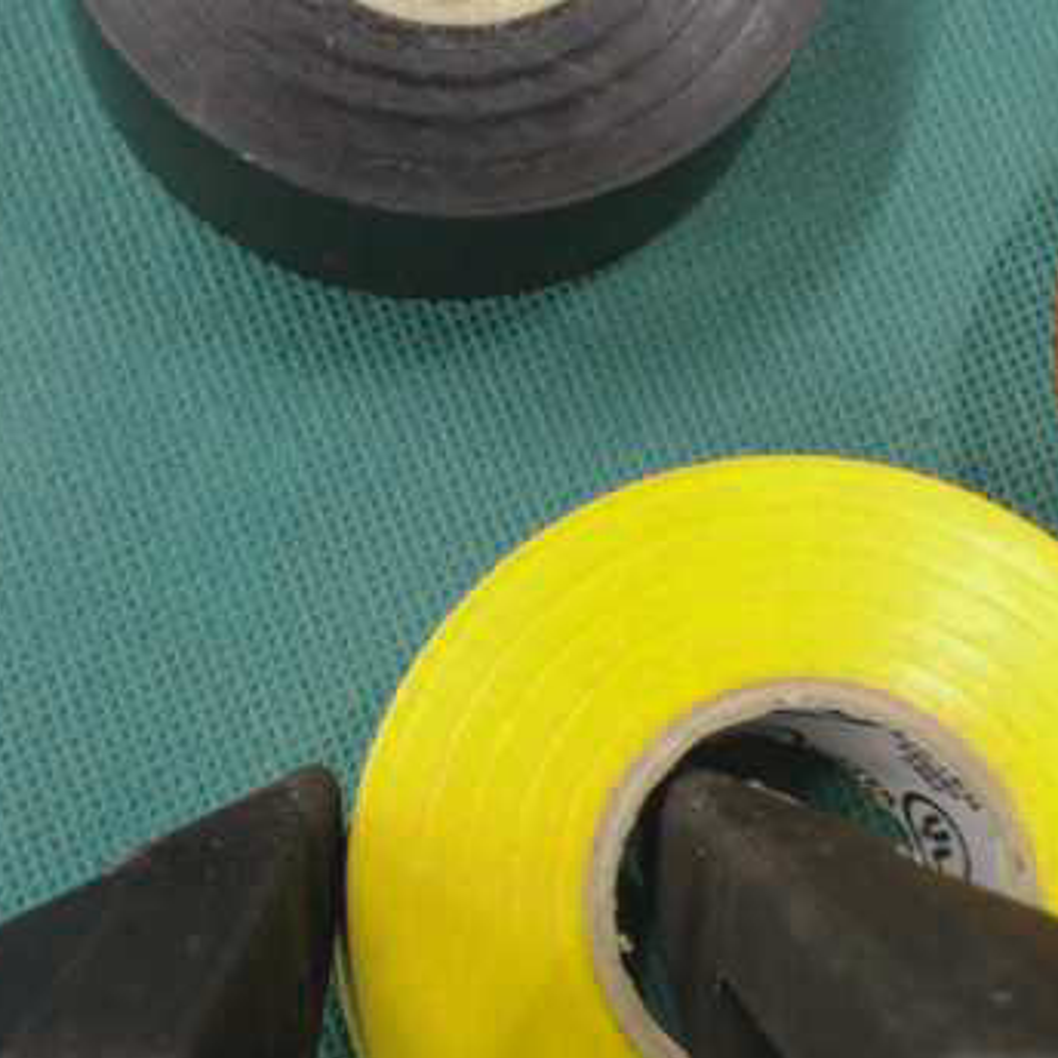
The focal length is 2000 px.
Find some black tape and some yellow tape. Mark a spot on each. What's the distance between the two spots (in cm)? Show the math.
Black tape: at (385, 155), depth ~ 16.6 cm
Yellow tape: at (770, 582), depth ~ 16.8 cm
Gap across the image ~ 4.8 cm
Depth gap = 16.8 - 16.6 = 0.2 cm
Total distance = sqrt(gap across the image**2 + depth gap**2) = sqrt(4.8**2 + 0.2**2) = 4.8 cm
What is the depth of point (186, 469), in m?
0.180
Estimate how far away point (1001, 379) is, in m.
0.186
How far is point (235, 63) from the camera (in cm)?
16.6
